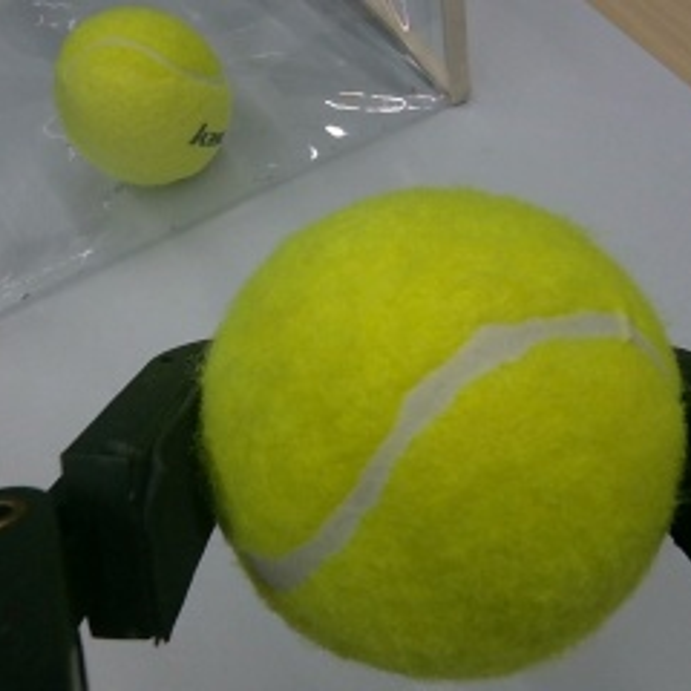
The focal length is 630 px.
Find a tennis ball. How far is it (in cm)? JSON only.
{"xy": [441, 381], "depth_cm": 6.3}
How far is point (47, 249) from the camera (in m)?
0.26
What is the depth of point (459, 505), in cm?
6.3
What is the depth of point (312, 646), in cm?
19.7
